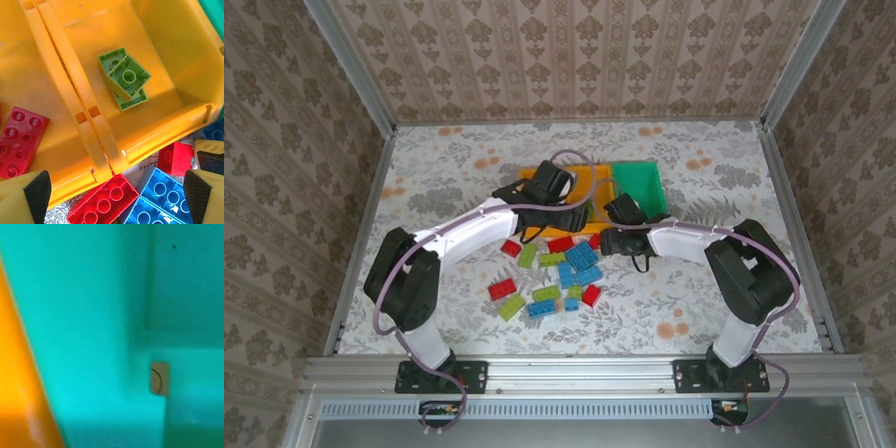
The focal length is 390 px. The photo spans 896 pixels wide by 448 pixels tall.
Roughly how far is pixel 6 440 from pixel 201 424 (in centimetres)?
3.0

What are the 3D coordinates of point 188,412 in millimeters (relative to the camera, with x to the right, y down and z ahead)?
(11, 11, 52)

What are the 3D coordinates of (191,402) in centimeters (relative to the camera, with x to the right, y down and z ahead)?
(1.1, 0.9, 5.1)

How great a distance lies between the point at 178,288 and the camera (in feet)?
0.31

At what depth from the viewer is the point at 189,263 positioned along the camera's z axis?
0.10 metres

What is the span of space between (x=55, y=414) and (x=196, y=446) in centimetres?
2.1

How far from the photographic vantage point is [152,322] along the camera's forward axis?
0.10 meters

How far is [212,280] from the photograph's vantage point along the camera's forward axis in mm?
94

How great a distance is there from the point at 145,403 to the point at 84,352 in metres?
0.01

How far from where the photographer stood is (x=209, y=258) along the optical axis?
9.4cm

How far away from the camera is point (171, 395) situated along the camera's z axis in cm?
5.1

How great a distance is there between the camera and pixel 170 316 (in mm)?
95

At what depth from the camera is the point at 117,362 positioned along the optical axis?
4.4cm

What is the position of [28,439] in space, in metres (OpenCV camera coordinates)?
(-0.013, 0.016, 0.059)

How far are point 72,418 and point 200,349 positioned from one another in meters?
0.02

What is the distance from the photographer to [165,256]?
3.77 inches
